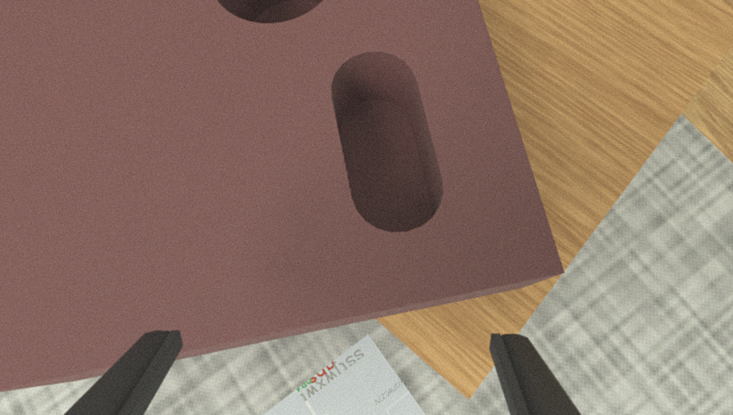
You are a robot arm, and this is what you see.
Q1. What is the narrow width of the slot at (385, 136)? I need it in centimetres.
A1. 3

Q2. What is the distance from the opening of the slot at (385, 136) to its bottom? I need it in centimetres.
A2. 4

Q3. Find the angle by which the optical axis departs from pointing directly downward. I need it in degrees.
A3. 16

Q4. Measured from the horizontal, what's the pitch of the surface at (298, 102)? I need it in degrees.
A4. 0

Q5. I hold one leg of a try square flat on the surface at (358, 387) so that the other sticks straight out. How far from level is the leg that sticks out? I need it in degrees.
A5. 90

